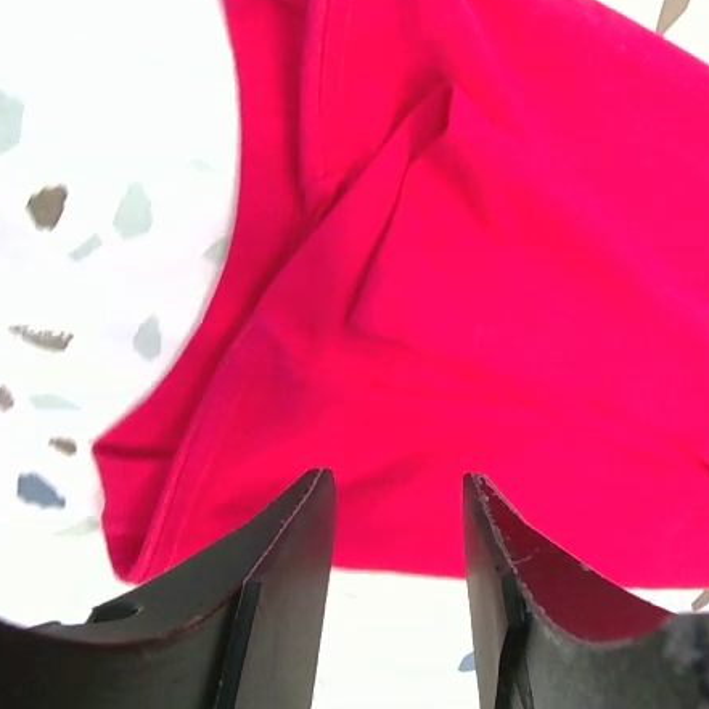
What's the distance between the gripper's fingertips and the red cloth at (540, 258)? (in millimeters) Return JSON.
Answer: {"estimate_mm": 115}
